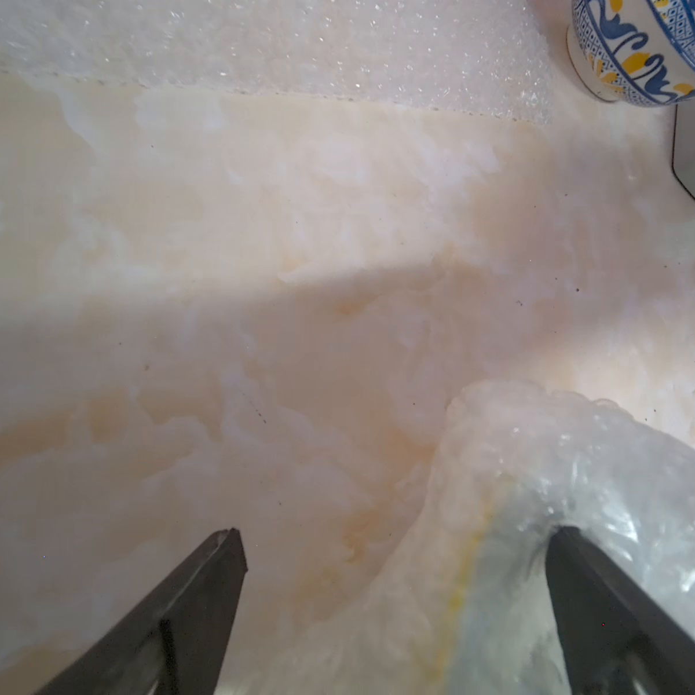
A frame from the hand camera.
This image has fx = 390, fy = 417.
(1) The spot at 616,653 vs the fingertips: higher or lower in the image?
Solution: lower
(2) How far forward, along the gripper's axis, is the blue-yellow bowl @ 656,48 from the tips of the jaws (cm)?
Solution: 16.3 cm
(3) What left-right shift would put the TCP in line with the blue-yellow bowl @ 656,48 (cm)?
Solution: 12.8 cm right
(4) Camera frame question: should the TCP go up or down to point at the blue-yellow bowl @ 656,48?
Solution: up
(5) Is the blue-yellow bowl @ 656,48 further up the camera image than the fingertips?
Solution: yes
